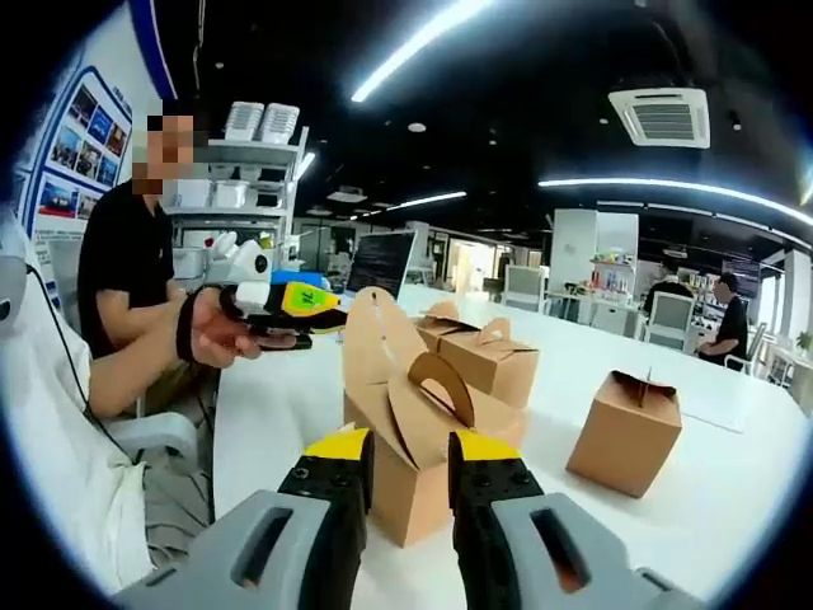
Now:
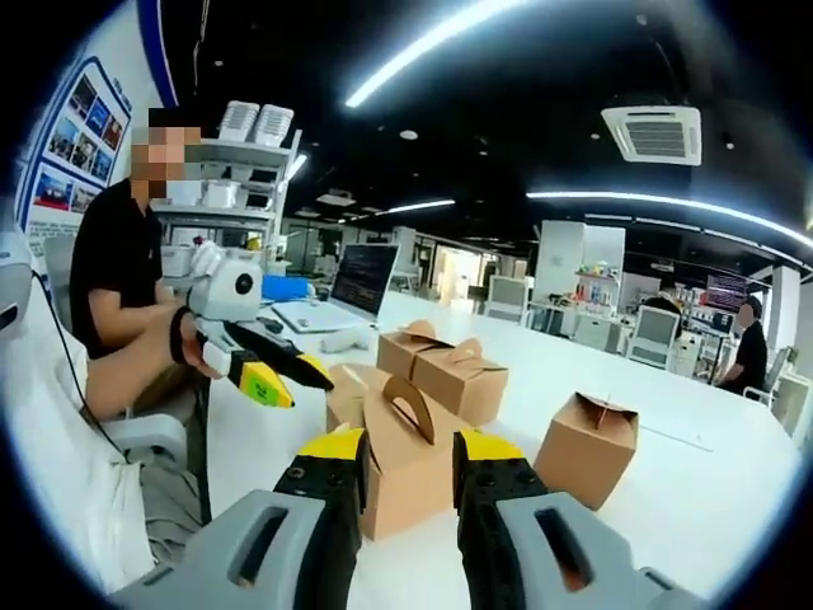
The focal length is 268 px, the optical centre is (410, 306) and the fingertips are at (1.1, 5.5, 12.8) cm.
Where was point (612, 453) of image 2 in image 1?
[659, 431]
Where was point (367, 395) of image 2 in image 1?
[392, 380]
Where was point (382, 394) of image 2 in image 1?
[408, 378]
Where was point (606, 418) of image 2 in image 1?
[648, 395]
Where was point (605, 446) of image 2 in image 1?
[651, 425]
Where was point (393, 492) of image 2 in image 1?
[429, 488]
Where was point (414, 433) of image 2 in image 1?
[450, 419]
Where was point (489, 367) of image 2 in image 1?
[519, 349]
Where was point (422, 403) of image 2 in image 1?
[460, 383]
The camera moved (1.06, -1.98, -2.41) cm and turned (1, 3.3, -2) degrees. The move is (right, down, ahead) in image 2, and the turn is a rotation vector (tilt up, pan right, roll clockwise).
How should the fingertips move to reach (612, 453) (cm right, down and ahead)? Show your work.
In image 1: (659, 431)
Lens distortion: too large to triangulate
Depth ≈ 16.3 cm
Right of the camera ≈ 18.3 cm
Down from the camera ≈ 13.3 cm
Offset = (right, down, depth) - fingertips = (18.3, 13.3, 16.3) - (1.1, 5.5, 12.8) = (17.2, 7.8, 3.5) cm
Between the fingers? no
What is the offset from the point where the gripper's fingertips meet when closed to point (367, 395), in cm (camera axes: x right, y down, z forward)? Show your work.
In image 1: (392, 380)
Lens distortion: too large to triangulate
Depth ≈ 21.0 cm
Right of the camera ≈ -3.5 cm
Down from the camera ≈ 7.3 cm
Offset = (right, down, depth) - fingertips = (-3.5, 7.3, 21.0) - (1.1, 5.5, 12.8) = (-4.6, 1.8, 8.2) cm
Between the fingers? no
